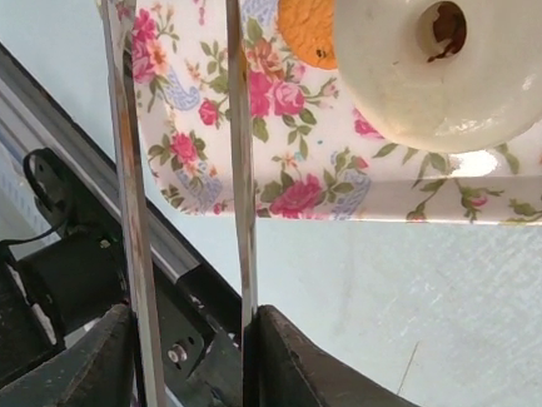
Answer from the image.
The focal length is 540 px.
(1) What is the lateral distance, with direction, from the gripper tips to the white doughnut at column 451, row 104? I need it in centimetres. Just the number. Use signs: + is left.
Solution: -7.0
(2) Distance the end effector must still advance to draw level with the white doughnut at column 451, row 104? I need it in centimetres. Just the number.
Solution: 4.1
